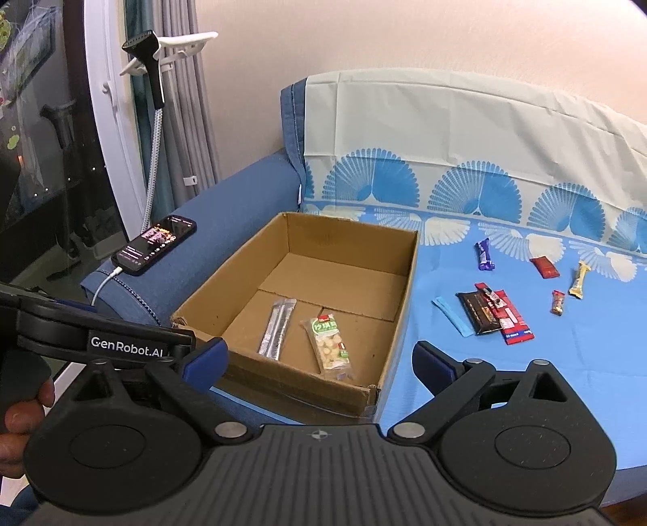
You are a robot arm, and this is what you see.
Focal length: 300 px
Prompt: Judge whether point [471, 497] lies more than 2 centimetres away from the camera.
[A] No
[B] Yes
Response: [B]

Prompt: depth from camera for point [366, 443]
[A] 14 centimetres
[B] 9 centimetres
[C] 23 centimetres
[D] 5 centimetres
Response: [D]

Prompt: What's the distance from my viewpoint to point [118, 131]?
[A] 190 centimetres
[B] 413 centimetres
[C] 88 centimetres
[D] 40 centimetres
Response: [C]

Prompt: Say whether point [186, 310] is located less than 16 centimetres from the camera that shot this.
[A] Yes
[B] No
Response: [B]

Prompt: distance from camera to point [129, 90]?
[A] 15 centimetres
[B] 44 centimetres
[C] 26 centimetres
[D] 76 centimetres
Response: [D]

